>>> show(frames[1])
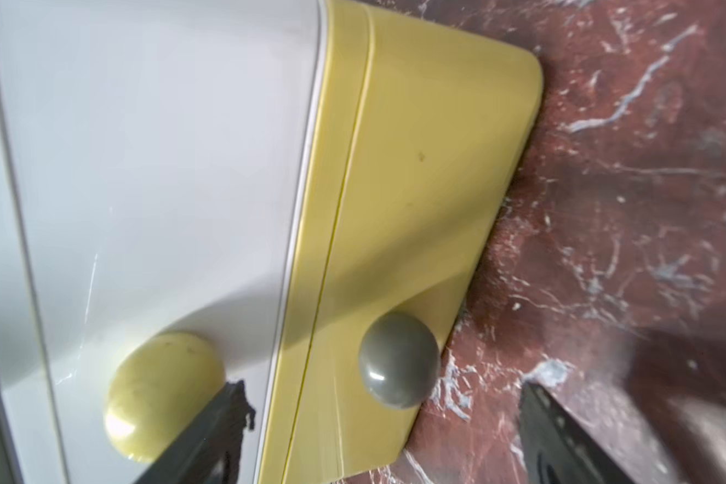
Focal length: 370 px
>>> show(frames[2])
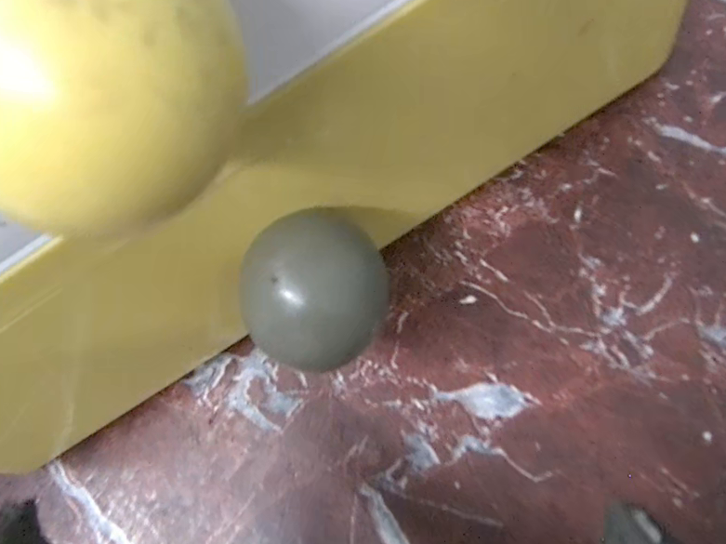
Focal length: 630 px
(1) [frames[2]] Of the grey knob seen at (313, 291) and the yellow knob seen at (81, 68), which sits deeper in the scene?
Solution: grey knob
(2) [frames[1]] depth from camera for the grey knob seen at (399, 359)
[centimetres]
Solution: 12.0
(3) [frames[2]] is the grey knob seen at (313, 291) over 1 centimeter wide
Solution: yes
